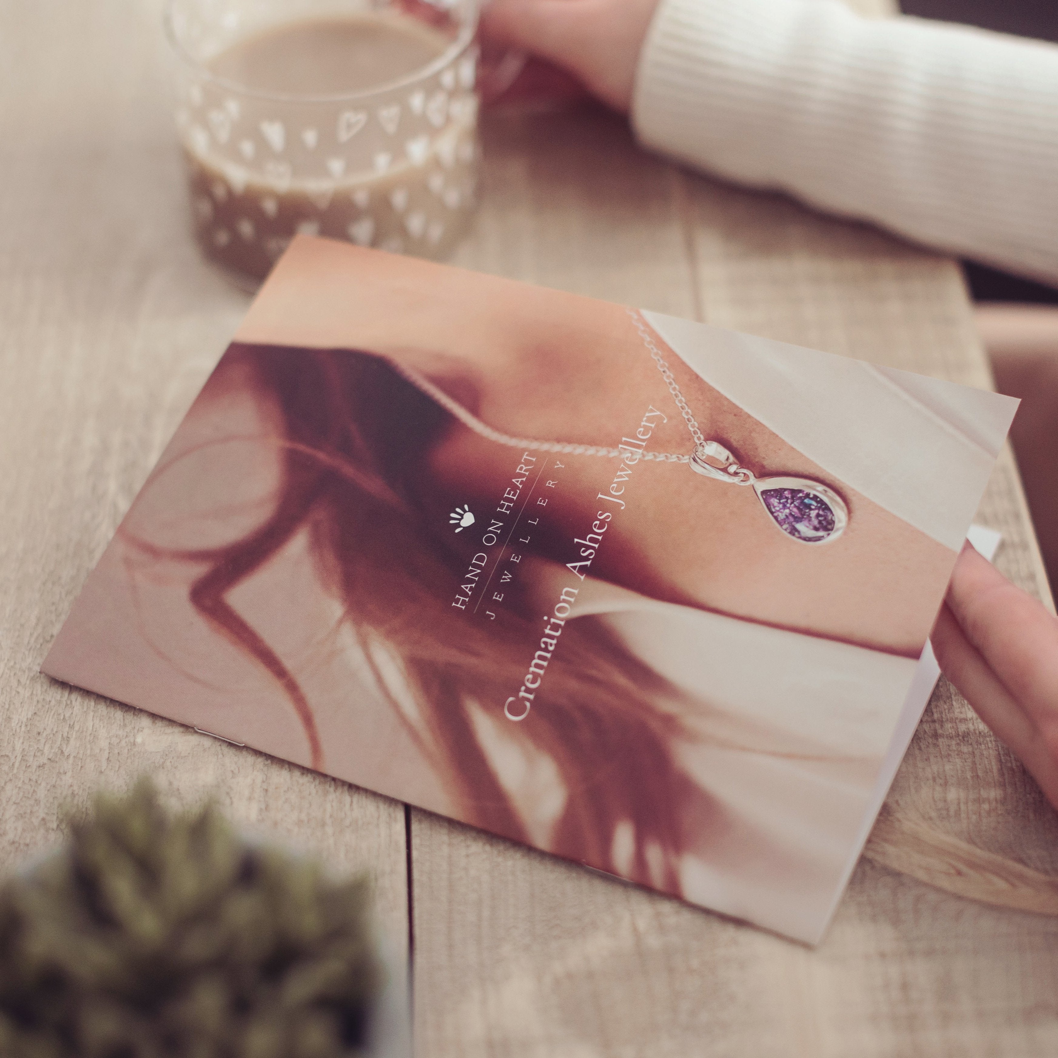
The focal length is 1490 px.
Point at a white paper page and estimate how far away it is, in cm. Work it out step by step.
Location: (909, 722)
Endpoints: (817, 941), (985, 528)
Apparent span = sqrt((985 - 817)**2 + (941 - 528)**2) = 446 px
Real span ~ 11.7 cm
Distance from the camera = focal length * real span / apparent span = 1490 * 11.7 / 446 = 39.1 cm
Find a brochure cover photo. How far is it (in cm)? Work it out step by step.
Location: (547, 570)
Endpoints: (140, 504), (925, 629)
Apparent span = sqrt((925 - 140)**2 + (629 - 504)**2) = 795 px
Real span ~ 20.9 cm
Distance from the camera = focal length * real span / apparent span = 1490 * 20.9 / 795 = 39.2 cm
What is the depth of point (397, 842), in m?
0.372
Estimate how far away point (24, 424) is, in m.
0.455
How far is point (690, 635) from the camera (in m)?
0.376
